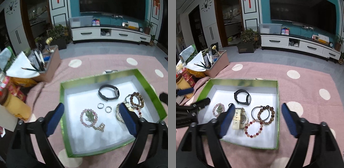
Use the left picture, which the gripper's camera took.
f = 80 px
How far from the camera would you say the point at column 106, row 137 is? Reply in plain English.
From where the picture was taken, the point at column 106, row 137 is about 7.2 in away.
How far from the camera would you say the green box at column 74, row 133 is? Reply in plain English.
From where the picture was taken, the green box at column 74, row 133 is about 7.8 in away.
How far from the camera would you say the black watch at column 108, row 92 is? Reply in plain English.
From where the picture was taken, the black watch at column 108, row 92 is about 10.9 in away.
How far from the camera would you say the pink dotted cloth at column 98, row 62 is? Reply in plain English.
From where the picture was taken, the pink dotted cloth at column 98, row 62 is about 15.6 in away.
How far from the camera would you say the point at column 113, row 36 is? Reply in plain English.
From where the picture was taken, the point at column 113, row 36 is about 56.4 in away.
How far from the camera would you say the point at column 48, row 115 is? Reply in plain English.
From where the picture was taken, the point at column 48, row 115 is about 3.2 in away.
